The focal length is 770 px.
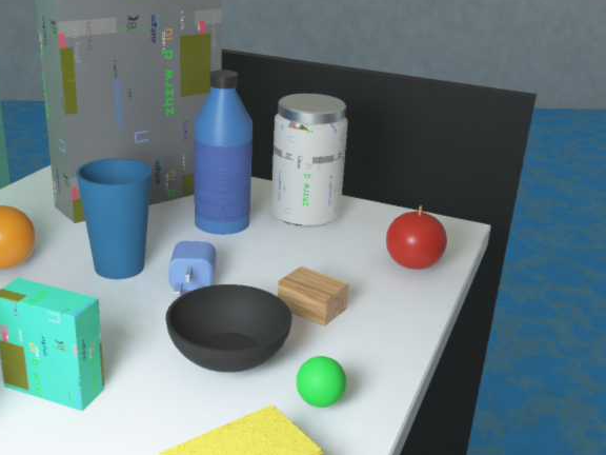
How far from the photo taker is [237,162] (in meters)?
0.840

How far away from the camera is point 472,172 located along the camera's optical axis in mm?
1115

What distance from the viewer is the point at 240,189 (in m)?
0.857

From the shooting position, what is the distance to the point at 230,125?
821mm

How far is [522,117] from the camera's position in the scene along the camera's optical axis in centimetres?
106.0

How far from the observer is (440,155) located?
44.24 inches

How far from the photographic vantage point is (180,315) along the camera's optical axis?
0.664 meters

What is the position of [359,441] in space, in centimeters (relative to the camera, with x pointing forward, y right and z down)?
(57.0, 4.2, 15.9)

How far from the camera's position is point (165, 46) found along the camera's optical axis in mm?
867

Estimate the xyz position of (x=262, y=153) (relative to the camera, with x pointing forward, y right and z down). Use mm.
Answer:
(1232, -65, -119)

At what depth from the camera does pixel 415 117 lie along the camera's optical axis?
3.661ft

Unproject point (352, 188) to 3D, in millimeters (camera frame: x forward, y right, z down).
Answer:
(1196, 78, -61)

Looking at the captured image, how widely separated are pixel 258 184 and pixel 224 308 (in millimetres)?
346

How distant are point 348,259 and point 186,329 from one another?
0.232m

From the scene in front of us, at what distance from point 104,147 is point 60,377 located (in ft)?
1.170

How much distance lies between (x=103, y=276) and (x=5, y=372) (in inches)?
7.38

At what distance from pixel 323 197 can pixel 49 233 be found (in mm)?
311
